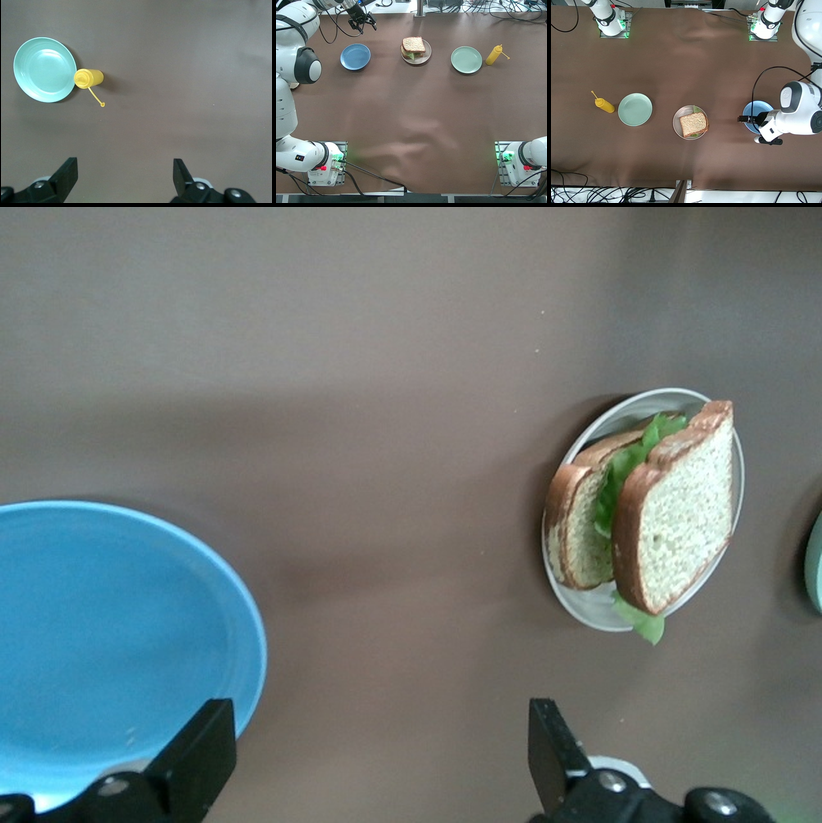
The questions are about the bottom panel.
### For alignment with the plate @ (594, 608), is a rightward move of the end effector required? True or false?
True

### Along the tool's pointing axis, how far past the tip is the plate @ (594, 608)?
Roughly 23.8cm ahead of the tips.

